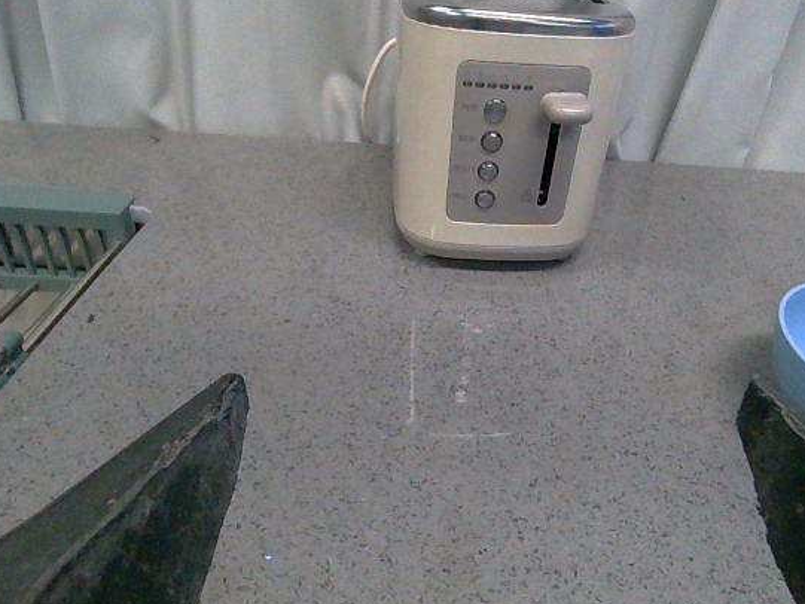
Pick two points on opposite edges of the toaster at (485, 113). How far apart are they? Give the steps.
True size: about 14.8 cm
Edge pixels: (398, 108), (612, 121)
Apparent size = sqrt((612 - 398)^2 + (121 - 108)^2) = 214 px
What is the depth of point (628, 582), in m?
0.258
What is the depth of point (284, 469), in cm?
29.7
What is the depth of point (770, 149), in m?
0.682
